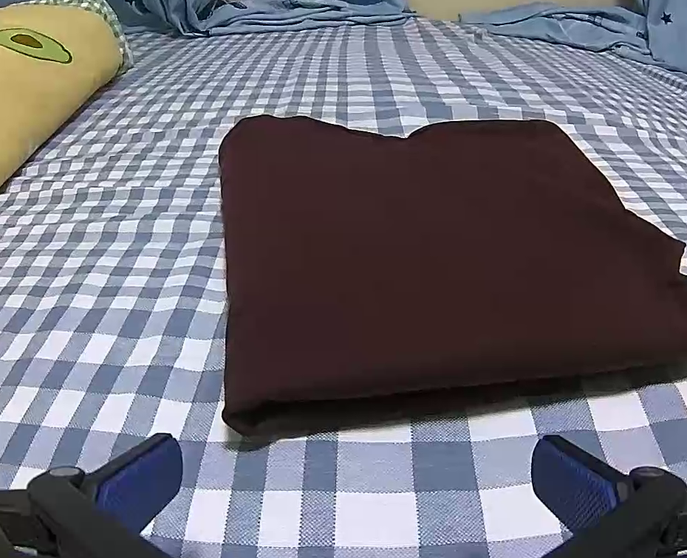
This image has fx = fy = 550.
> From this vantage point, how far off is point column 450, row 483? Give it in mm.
approximately 218 mm
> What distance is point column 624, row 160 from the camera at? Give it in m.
approximately 0.543 m
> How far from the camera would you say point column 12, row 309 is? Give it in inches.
approximately 12.9 in
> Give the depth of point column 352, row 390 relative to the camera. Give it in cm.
approximately 23.3 cm
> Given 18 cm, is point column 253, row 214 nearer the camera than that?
no
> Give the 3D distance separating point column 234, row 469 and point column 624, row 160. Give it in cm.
approximately 52.8 cm
